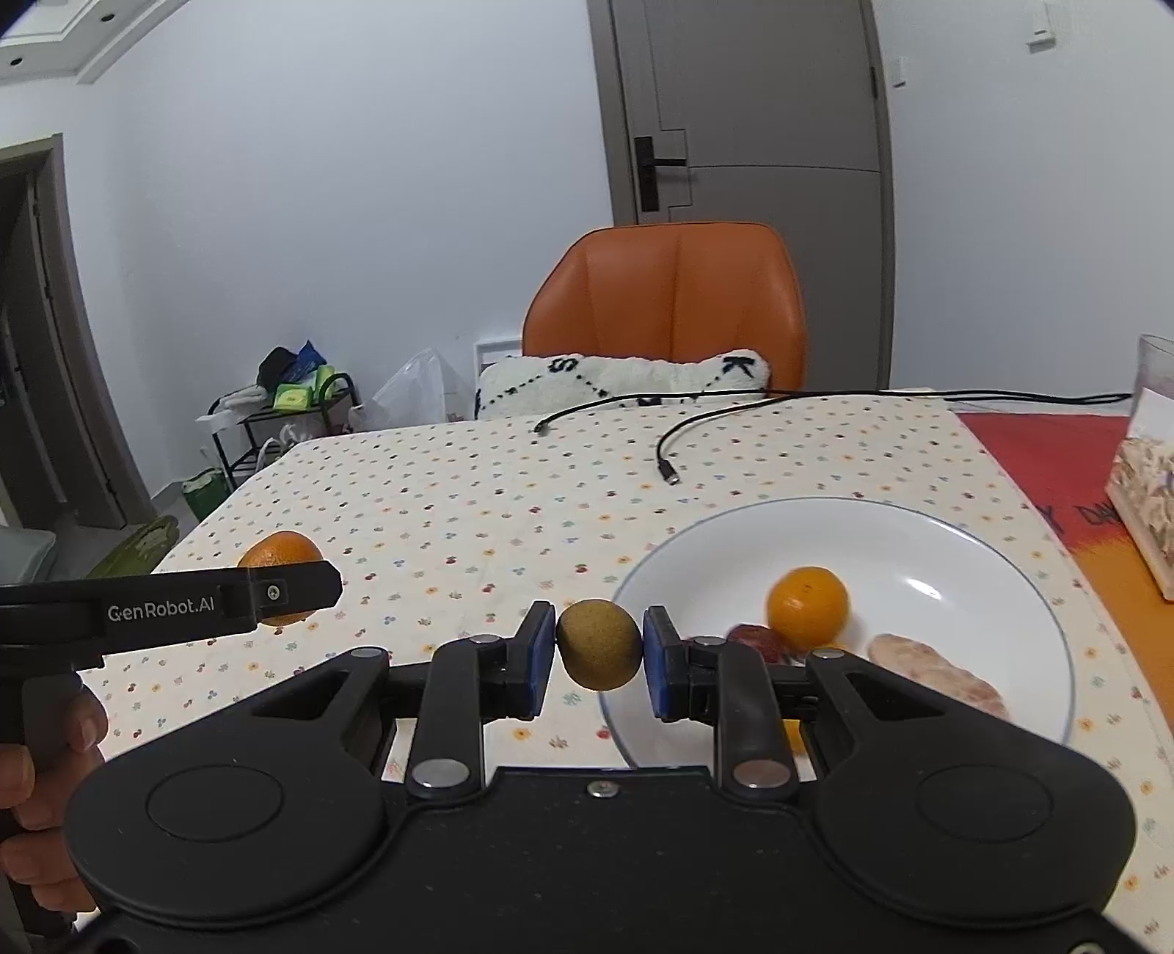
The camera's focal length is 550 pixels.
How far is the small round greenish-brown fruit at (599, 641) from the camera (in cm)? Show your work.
Physical size ~ 2.3 cm
Endpoints: (587, 600), (614, 688)
Size in pixels = sqrt((614 - 587)**2 + (688 - 600)**2) = 92 px
Distance = focal length * physical size / size in pixels = 550 * 2.3 / 92 = 13.8 cm
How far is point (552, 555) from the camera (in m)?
0.337
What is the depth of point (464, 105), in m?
1.363
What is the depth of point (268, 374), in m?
1.694
